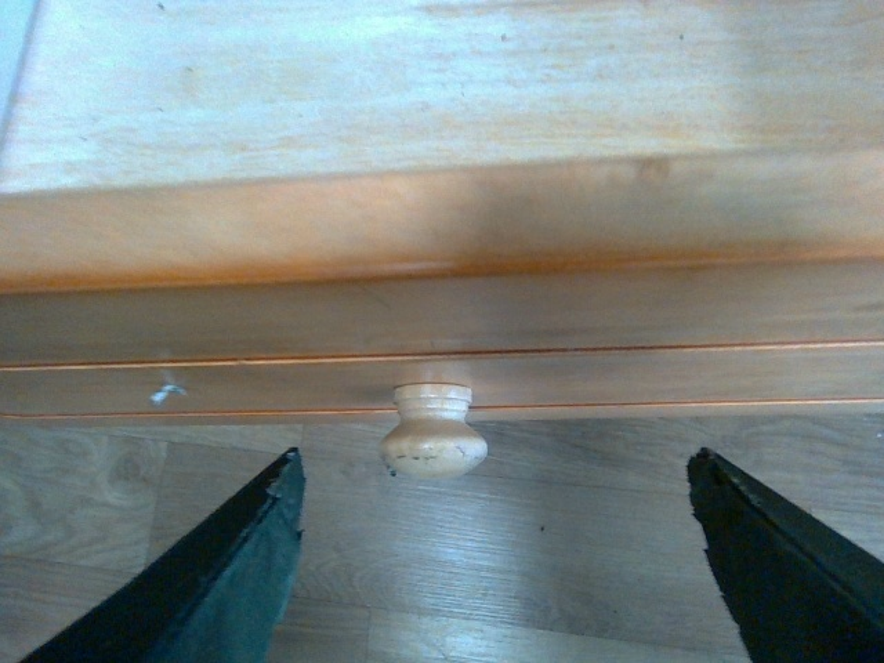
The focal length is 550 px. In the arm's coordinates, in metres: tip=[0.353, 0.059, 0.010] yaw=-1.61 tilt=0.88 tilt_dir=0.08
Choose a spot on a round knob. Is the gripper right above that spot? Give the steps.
Round knob: at (431, 433)
Spot straight below the gripper: (490, 473)
Error right in the picture ≈ -0.012 m
Error up in the picture ≈ 0.008 m
Picture right, in the arm's axes = (cos(yaw), sin(yaw)) = (cos(-1.61), sin(-1.61)) = (-0.039, -0.999)
Picture up, in the arm's axes = (-sin(yaw), cos(yaw)) = (0.999, -0.039)
Move = error right × picture right + error up × picture up = -0.012 × (-0.039, -0.999) + 0.008 × (0.999, -0.039) = (0.008, 0.012) m
New position = tip + move = (0.353, 0.059) + (0.008, 0.012) = (0.361, 0.071) m
Distance to move = √(0.008² + 0.012²) = 0.014 m
Lined up (within 0.02 m)? 0.014 < 0.02, so yes
